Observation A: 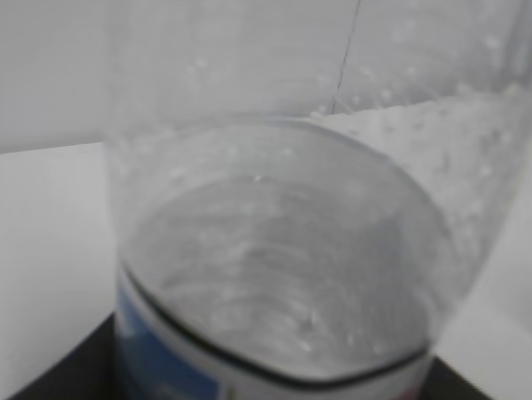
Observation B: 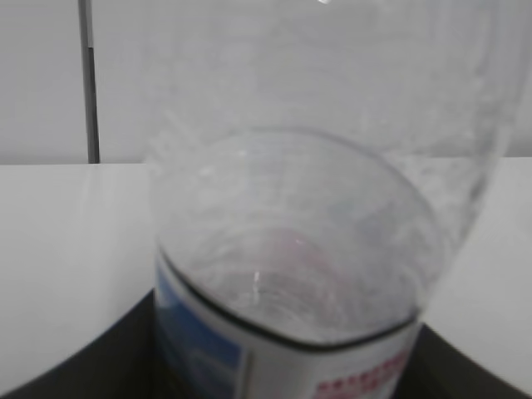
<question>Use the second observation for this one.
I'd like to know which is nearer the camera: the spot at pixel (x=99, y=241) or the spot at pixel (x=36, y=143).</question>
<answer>spot at pixel (x=99, y=241)</answer>
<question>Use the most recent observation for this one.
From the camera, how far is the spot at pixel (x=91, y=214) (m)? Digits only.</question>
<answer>0.270</answer>
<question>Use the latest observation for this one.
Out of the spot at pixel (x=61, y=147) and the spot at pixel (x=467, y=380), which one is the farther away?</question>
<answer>spot at pixel (x=61, y=147)</answer>
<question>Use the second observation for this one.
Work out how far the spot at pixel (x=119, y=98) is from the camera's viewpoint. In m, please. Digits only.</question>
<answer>0.313</answer>
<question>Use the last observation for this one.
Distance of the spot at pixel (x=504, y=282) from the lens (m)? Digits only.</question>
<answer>0.300</answer>
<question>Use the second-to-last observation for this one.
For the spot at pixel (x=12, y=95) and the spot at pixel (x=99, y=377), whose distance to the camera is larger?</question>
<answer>spot at pixel (x=12, y=95)</answer>
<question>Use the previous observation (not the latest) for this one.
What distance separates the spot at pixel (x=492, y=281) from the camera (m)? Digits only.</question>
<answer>0.341</answer>
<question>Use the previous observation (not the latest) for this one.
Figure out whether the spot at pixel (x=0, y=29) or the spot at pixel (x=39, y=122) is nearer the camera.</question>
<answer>spot at pixel (x=0, y=29)</answer>
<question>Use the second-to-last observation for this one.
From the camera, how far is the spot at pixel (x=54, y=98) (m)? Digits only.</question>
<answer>0.338</answer>
